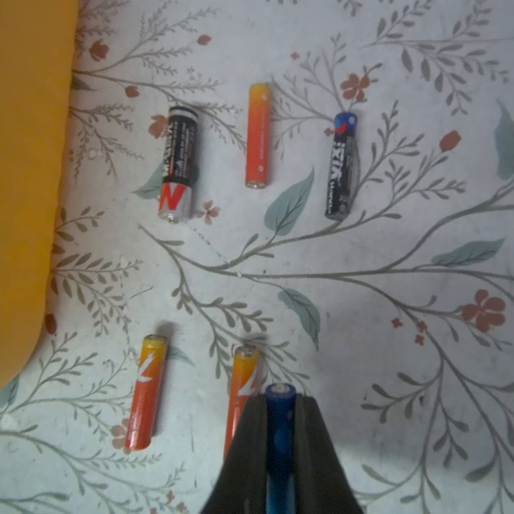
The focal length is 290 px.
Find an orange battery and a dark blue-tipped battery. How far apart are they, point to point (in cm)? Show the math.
Orange battery: pixel (153, 350), depth ≈ 12.5 cm
Dark blue-tipped battery: pixel (342, 163), depth ≈ 12.2 cm
Difference across the image ≈ 11.1 cm
Depth difference = 12.5 − 12.2 = 0.3 cm
Straight-line distance = √(difference across the image² + depth difference²) = √(11.1² + 0.3²) = 11.1 cm
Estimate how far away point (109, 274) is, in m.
0.140
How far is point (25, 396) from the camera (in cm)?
13.9
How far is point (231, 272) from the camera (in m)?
0.133
